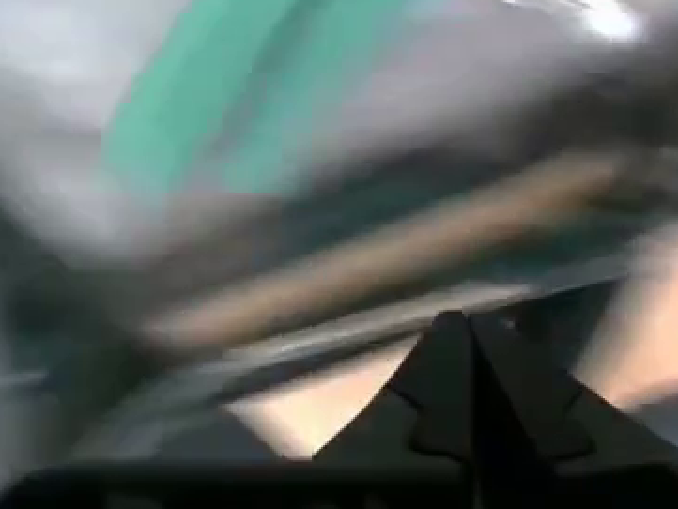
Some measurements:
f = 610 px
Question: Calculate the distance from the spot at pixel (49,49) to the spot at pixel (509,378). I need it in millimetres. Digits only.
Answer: 172

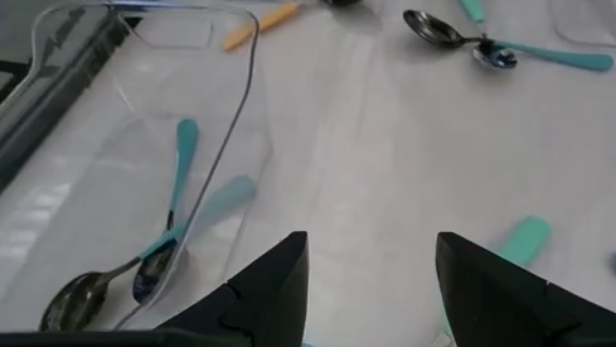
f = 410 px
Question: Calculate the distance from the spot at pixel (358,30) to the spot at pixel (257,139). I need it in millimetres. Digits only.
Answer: 168

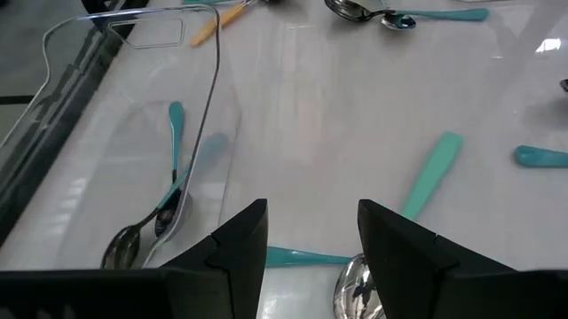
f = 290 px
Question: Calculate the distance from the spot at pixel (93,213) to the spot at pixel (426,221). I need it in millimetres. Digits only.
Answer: 304

